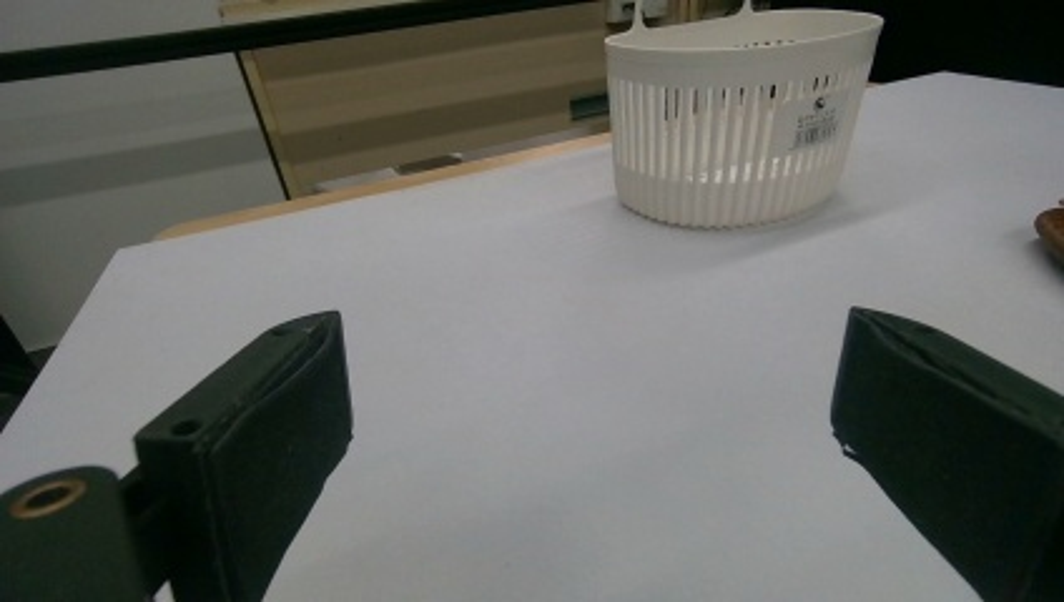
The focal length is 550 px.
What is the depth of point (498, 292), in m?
0.285
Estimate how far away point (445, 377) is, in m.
0.229
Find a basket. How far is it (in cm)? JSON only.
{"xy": [736, 89], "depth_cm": 27.1}
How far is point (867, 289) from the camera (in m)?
0.257
